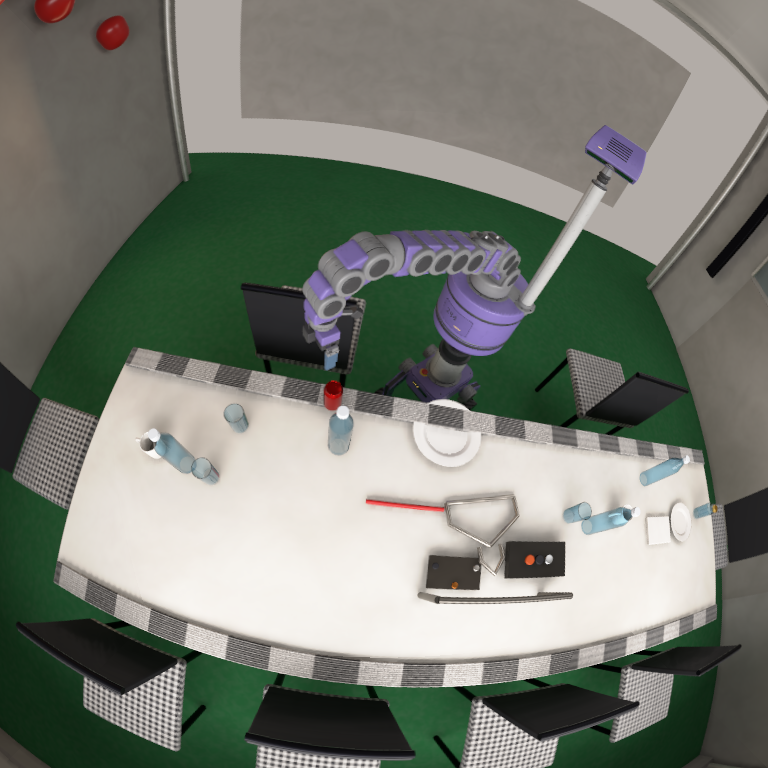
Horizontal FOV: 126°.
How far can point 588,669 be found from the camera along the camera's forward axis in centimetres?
139.6

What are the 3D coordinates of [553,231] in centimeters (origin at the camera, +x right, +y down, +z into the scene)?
(207.2, -186.4, 363.2)

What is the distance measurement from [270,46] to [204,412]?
5.516m

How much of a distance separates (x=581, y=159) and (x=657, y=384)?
4977mm

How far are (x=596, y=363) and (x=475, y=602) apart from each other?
68.85 inches

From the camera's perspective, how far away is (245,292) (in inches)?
47.36

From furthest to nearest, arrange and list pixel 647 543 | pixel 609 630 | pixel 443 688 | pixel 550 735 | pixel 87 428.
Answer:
pixel 443 688, pixel 87 428, pixel 647 543, pixel 609 630, pixel 550 735

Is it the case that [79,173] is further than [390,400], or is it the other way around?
[79,173]

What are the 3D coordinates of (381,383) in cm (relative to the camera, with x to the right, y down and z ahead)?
(-1.6, -0.3, 217.8)

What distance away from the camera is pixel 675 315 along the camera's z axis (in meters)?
3.103

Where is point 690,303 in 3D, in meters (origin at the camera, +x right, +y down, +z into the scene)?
(3.546, -0.931, 2.852)

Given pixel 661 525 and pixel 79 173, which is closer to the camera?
pixel 661 525

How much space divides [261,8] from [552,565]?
21.448 feet

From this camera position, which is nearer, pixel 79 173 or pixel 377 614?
pixel 377 614

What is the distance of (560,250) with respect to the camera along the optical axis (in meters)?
0.951

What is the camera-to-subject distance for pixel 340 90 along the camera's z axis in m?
3.865

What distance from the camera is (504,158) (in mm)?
4536

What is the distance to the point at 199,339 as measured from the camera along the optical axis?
6.941 feet

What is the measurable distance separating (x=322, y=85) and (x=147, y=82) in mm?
2916

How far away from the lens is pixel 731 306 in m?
2.231

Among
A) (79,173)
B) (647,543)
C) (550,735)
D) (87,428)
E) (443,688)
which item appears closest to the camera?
(550,735)

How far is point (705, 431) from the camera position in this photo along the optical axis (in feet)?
8.114

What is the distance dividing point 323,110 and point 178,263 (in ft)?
12.283
